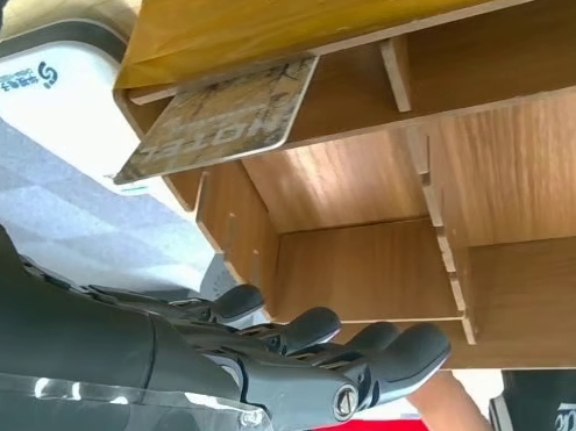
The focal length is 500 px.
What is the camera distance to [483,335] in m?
0.217

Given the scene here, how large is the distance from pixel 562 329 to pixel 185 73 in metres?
0.180

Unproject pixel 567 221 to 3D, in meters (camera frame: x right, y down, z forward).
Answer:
(0.123, 0.003, 0.214)

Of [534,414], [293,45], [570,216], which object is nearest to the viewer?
[293,45]

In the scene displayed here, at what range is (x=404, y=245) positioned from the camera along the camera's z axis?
0.752 ft

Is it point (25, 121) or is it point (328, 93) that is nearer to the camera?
point (328, 93)

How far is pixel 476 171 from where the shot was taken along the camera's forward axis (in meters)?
0.208

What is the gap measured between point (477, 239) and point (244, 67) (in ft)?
0.464

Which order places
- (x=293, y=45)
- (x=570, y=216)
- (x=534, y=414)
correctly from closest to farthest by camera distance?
(x=293, y=45) < (x=570, y=216) < (x=534, y=414)

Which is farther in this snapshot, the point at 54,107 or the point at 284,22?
the point at 54,107

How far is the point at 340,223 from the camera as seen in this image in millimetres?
249

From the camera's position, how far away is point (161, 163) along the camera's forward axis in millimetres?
130

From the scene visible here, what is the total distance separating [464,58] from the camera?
0.149 metres

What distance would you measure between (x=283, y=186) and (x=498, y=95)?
12.2cm

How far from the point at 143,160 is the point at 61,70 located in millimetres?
117

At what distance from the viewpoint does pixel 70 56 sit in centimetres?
21.8

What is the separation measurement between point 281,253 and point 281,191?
35mm

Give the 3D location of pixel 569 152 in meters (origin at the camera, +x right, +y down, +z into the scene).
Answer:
(0.112, -0.025, 0.193)

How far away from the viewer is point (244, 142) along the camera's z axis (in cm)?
12.0

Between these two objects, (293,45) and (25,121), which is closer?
(293,45)

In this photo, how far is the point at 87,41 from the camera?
21.6 cm

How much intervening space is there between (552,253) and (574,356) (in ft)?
0.149

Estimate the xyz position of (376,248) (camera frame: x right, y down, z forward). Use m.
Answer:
(0.042, 0.015, 0.234)
